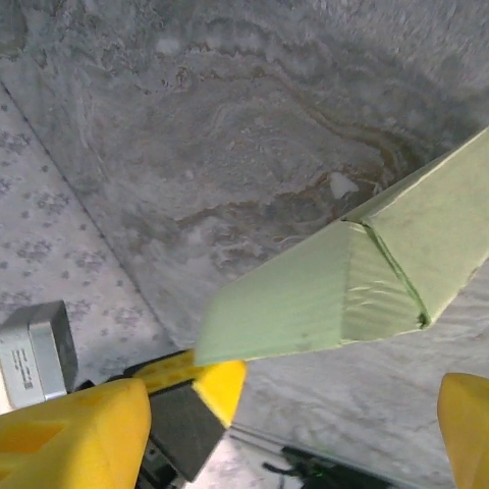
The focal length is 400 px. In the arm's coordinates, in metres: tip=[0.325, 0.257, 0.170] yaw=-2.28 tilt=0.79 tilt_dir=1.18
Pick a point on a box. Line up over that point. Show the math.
Box: at (370, 275)
Where the gripper would land: (399, 292)
Gap right in the picture ≈ -0.008 m
Gap up in the picture ≈ 0.003 m
Picture right, in the arm's axes = (cos(yaw), sin(yaw)) = (cos(-2.28), sin(-2.28)) = (-0.651, -0.759)
Picture up, in the arm's axes = (-sin(yaw), cos(yaw)) = (0.759, -0.651)
Move = gap right × picture right + gap up × picture up = -0.008 × (-0.651, -0.759) + 0.003 × (0.759, -0.651) = (0.007, 0.004) m
Target = tip + move = (0.325, 0.257) + (0.007, 0.004) = (0.332, 0.261) m
Length of the move = √(0.007² + 0.004²) = 0.008 m
Lined up already (within 0.02 m)? 0.008 < 0.02, so yes
